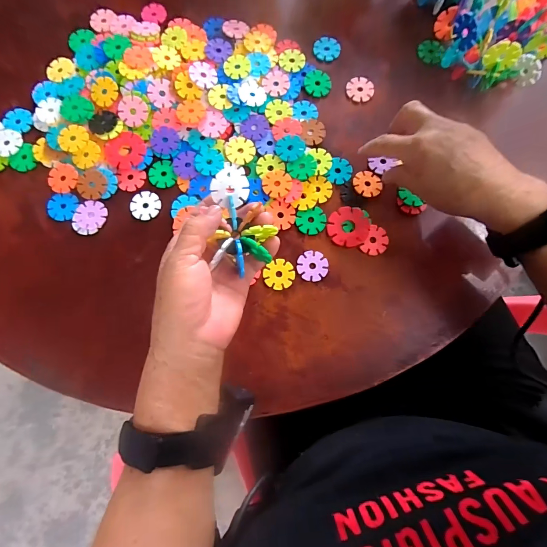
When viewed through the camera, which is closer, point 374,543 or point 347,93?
point 374,543

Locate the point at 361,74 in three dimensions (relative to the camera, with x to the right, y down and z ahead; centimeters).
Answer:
(10.3, -23.3, 38.6)

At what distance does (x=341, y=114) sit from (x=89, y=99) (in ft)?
0.929

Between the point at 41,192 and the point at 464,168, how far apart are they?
409mm

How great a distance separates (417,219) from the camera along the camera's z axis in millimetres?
355

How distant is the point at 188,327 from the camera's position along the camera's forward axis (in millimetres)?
226

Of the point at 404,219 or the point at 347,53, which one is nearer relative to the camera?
the point at 404,219

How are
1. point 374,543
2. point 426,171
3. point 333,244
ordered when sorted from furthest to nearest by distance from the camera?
point 333,244 > point 426,171 > point 374,543

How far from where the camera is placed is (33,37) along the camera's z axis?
0.383 m

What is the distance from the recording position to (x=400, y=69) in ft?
1.274

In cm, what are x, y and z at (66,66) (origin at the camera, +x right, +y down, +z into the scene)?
(-24.0, -24.0, 38.3)

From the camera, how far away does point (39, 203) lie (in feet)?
1.152

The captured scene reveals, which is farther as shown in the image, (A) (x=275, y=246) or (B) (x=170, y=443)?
(A) (x=275, y=246)

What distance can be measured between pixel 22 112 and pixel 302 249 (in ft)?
1.151

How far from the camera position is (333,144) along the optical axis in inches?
14.59

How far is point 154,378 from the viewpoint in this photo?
22.4 centimetres

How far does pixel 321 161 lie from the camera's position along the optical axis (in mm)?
360

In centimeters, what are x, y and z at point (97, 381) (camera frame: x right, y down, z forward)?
(-17.6, 10.8, 33.0)

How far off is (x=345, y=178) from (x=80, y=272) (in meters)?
0.295

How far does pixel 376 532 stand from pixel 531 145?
0.438m

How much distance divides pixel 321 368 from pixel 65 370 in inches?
9.89

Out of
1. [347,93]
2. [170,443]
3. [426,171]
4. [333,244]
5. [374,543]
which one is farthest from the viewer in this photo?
[347,93]

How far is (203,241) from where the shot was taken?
24.2cm
